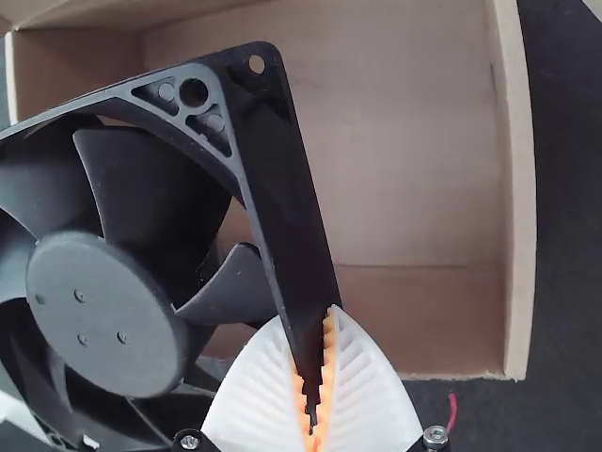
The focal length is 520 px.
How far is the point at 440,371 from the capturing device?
0.446 feet

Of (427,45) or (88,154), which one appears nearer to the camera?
(88,154)

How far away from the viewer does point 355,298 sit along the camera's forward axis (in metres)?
0.195

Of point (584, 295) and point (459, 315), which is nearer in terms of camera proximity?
point (459, 315)

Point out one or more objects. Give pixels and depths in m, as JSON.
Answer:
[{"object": "box floor", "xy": [404, 310], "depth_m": 0.179}]

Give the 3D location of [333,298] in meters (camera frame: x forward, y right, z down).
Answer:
(0.148, 0.007, 0.018)

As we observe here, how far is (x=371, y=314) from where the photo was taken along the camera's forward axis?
0.180 meters

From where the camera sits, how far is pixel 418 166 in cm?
20.6

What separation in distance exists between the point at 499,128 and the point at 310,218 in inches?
3.86

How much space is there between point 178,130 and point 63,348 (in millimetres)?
88

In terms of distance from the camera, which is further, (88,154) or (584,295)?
(584,295)

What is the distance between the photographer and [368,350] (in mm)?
126

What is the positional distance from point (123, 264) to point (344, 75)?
12.6cm

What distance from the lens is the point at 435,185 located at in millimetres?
206

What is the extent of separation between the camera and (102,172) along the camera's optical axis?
11.9 cm

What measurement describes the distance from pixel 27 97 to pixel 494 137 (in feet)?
0.601

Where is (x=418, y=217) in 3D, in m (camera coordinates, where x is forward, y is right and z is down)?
(0.212, 0.046, -0.008)

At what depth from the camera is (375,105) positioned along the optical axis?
205 mm
